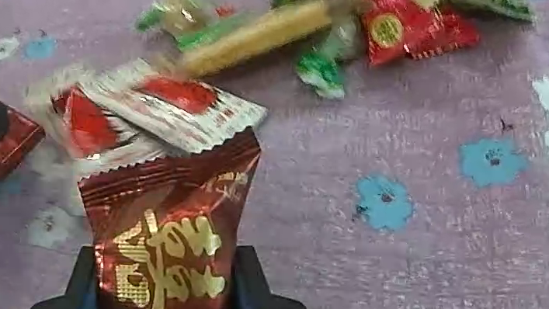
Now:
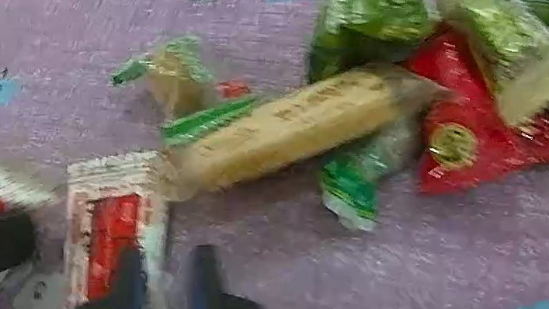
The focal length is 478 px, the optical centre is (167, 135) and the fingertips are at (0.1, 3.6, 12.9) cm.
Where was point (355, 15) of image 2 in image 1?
out of view
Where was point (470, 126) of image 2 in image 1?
[397, 19]
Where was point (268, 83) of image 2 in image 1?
[249, 9]
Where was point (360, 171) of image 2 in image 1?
[322, 57]
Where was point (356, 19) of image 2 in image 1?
out of view
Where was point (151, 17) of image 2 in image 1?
out of view
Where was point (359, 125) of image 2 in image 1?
[305, 24]
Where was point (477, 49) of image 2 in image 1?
out of view
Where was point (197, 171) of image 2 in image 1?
[185, 61]
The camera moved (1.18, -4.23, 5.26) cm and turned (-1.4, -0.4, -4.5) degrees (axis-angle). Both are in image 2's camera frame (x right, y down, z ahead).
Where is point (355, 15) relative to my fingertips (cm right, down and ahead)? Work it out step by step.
In image 1: out of view, so can't triangulate
Depth by eye ≈ 13.9 cm
Right of the camera ≈ 5.9 cm
Down from the camera ≈ -3.8 cm
Offset = (right, down, depth) - fingertips = (5.9, -3.8, 13.9) - (0.1, 3.6, 12.9) = (5.8, -7.4, 1.0) cm
Between the fingers? no
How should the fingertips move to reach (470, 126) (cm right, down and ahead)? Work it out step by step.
In image 1: (397, 19)
Lens distortion: too large to triangulate
Depth by eye ≈ 12.1 cm
Right of the camera ≈ 8.9 cm
Down from the camera ≈ -0.3 cm
Offset = (right, down, depth) - fingertips = (8.9, -0.3, 12.1) - (0.1, 3.6, 12.9) = (8.8, -3.9, -0.8) cm
Between the fingers? no
